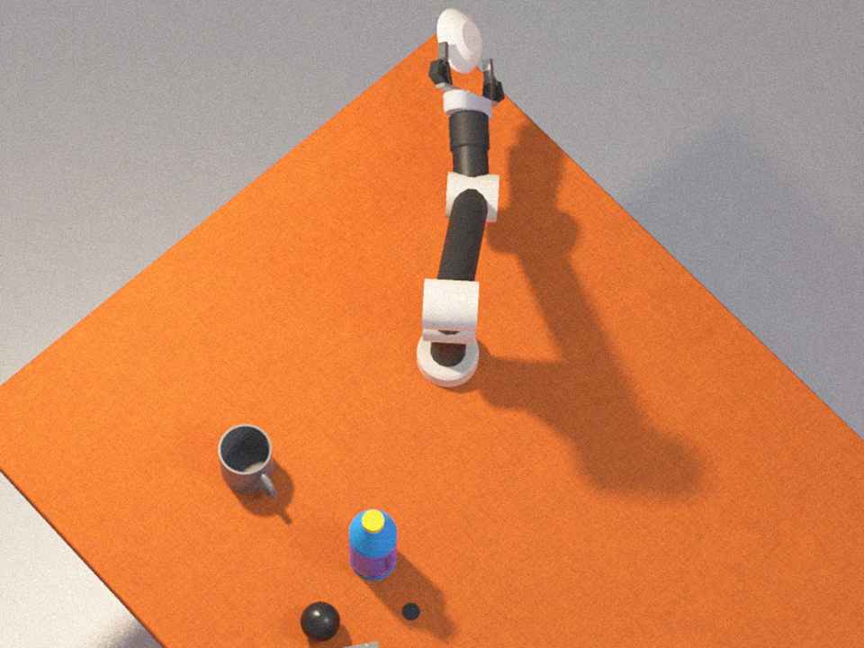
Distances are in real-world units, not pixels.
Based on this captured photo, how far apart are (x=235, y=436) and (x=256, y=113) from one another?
4.552 feet

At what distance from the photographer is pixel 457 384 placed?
451.7 centimetres

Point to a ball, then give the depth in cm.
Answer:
(319, 621), 432.4 cm

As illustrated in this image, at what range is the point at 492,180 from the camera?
448.7 centimetres

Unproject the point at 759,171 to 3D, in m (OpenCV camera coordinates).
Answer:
(0.600, -0.280, 5.683)

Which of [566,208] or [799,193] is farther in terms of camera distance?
[799,193]

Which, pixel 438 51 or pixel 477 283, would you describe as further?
pixel 438 51

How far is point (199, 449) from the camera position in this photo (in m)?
4.479

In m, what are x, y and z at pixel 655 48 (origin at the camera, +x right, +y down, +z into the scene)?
(0.417, -0.514, 5.778)

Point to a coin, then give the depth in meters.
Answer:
[410, 611], 4.388 meters

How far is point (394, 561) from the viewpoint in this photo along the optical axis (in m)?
4.388

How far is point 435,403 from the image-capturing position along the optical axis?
14.807 ft

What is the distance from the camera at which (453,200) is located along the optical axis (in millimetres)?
4476

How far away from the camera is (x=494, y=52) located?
227.13 inches

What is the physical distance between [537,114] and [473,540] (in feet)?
4.823

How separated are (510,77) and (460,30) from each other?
47.57 inches

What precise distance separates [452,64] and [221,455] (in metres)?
0.668

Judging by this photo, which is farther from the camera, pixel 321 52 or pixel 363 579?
pixel 321 52

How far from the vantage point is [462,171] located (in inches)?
177.01
